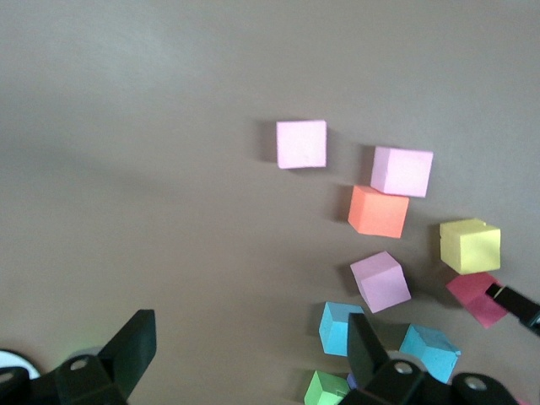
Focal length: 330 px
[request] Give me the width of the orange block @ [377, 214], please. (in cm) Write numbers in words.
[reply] eight centimetres
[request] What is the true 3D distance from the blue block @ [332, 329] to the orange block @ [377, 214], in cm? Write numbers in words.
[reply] nineteen centimetres
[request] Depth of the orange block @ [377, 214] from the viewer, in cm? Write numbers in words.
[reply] forty-six centimetres
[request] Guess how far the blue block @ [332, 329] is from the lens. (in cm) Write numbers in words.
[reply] fifty-one centimetres
